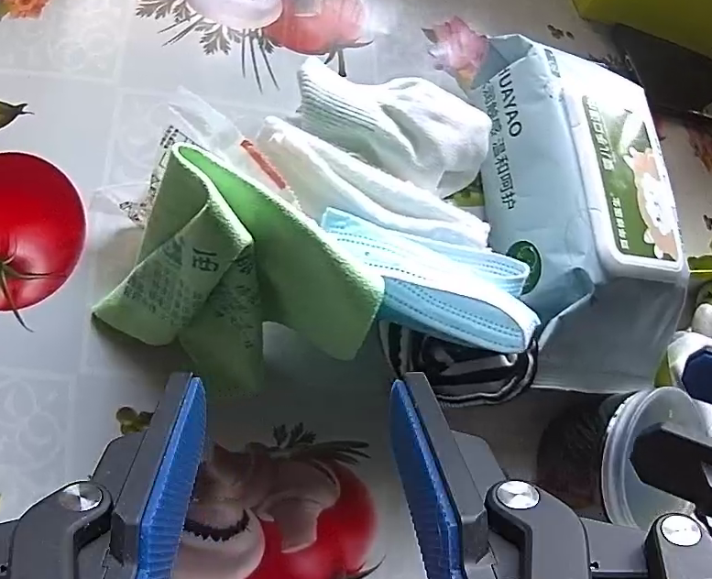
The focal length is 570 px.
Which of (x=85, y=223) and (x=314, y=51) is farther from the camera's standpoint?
(x=314, y=51)

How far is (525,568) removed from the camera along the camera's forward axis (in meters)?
0.069

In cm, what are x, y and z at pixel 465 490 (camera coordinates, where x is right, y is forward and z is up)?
(1.8, 8.6, -3.2)

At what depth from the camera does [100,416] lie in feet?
0.640

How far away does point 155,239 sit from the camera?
17.9 centimetres

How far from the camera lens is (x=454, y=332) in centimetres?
18.7

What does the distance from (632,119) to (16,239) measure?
11.52 inches

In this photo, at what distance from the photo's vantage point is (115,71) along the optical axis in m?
0.225

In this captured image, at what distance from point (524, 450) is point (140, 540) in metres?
0.225

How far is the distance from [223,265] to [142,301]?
4.3 cm

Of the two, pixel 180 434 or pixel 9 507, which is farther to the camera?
pixel 9 507

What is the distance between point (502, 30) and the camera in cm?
32.8

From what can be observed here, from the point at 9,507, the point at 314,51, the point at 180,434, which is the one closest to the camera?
the point at 180,434

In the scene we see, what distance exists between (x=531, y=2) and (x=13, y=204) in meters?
0.354

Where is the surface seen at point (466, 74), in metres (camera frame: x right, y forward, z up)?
(0.066, 0.303, 0.121)

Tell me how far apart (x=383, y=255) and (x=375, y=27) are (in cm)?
16.2

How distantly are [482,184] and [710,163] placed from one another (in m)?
0.269

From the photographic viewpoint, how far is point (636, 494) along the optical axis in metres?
0.210

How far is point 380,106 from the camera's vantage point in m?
0.215

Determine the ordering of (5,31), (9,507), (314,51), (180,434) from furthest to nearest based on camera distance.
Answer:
(314,51) → (5,31) → (9,507) → (180,434)

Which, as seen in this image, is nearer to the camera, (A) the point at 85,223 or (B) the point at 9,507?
(B) the point at 9,507

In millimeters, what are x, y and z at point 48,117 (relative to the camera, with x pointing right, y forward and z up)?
(-132, 209, 73)

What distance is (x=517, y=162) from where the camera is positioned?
0.830 feet
